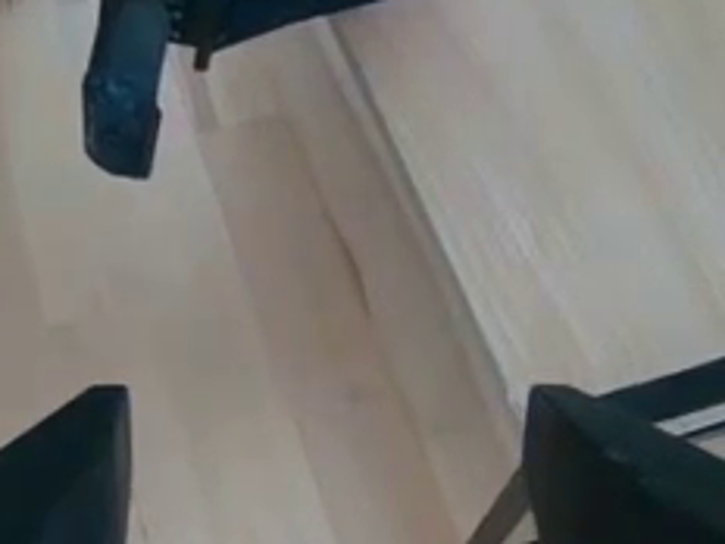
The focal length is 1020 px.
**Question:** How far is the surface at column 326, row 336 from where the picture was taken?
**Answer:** 45.9 cm.

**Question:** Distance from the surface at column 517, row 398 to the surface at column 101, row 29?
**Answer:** 16.2 cm.

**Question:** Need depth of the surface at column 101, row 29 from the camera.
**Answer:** 29.3 cm.

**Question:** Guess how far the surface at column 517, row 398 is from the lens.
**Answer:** 29.5 cm.

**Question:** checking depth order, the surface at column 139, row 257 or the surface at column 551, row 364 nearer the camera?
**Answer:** The surface at column 551, row 364.

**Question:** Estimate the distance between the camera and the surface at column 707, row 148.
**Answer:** 34.1 cm.

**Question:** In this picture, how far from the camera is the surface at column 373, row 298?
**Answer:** 47.0 cm.

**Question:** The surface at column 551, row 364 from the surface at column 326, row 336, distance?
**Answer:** 17.4 cm.

